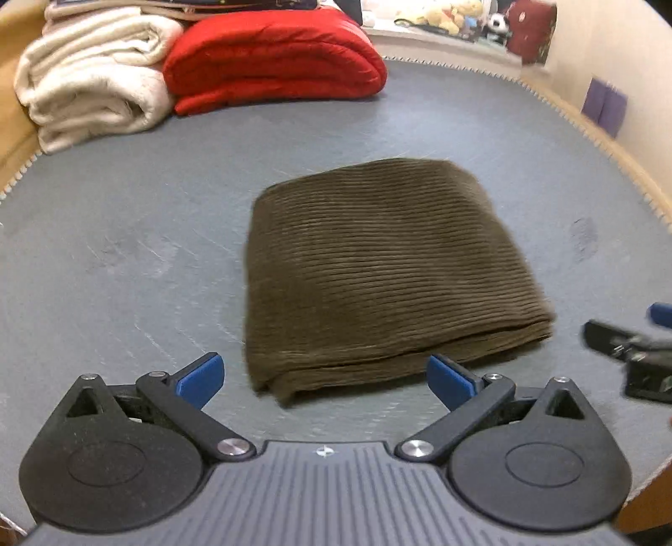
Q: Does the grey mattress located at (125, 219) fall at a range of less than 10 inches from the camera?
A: No
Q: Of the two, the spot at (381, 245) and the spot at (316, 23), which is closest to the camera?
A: The spot at (381, 245)
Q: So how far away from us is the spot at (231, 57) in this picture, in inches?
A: 24.7 inches
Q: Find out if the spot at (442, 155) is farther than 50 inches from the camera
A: No
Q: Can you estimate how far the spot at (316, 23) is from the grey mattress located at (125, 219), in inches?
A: 25.6 inches
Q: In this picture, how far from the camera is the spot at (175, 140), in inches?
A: 25.4 inches
